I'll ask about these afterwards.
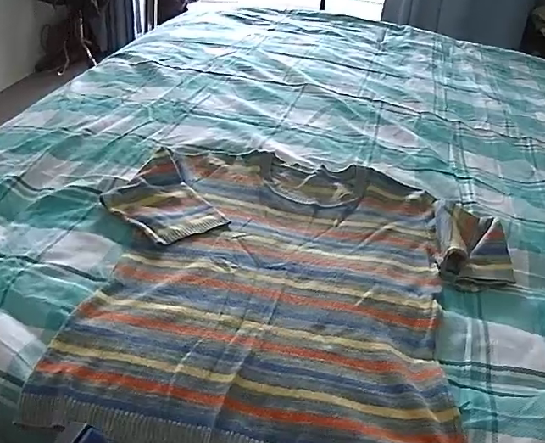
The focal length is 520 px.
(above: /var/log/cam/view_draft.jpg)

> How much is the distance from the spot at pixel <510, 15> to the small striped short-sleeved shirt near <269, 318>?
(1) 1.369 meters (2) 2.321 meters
2
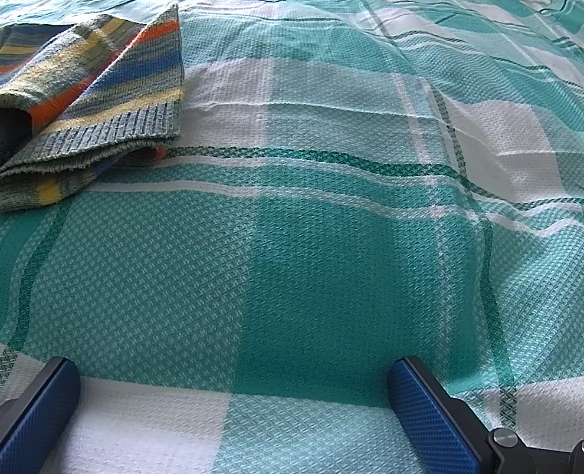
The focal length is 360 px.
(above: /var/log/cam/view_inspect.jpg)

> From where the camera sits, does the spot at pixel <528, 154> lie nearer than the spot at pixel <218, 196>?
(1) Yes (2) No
2
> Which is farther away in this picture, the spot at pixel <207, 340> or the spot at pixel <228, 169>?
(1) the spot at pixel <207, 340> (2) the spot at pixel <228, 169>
2
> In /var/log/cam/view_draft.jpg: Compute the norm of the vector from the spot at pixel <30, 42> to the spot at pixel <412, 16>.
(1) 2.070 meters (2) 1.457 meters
1
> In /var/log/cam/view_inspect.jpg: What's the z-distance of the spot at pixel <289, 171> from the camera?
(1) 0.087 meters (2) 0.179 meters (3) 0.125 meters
3
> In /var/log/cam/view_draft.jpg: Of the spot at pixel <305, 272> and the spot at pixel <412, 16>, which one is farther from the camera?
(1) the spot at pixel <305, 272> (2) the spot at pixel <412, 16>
2
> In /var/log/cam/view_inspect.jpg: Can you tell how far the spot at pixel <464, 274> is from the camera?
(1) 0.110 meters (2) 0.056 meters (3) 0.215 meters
1
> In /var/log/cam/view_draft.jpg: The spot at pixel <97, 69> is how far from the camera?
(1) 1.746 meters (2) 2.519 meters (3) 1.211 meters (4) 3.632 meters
3
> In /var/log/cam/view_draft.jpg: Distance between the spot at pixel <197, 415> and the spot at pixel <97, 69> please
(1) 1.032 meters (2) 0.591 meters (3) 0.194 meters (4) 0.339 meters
1
